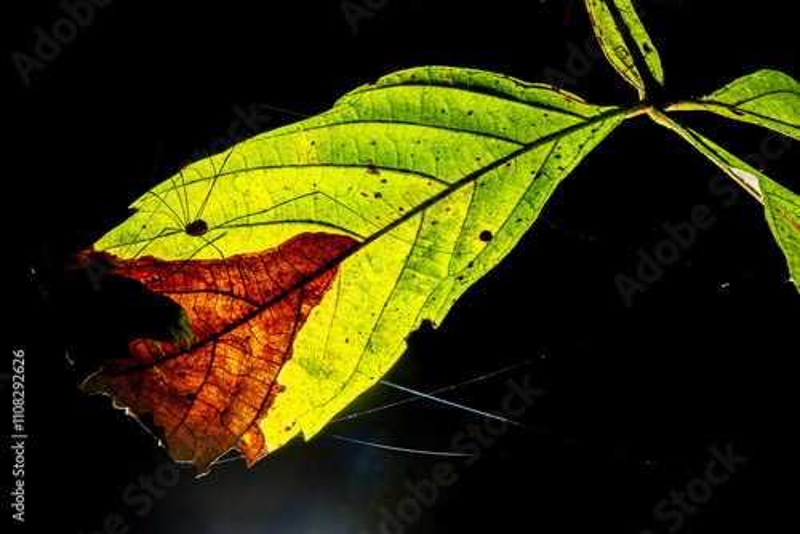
Need to know how long the leaf midrib at <396, 223> is before moving on. (Unit: cm) Digits only. 10.8
The leaf midrib at <396, 223> — depth (cm)? Digits only. 9.7
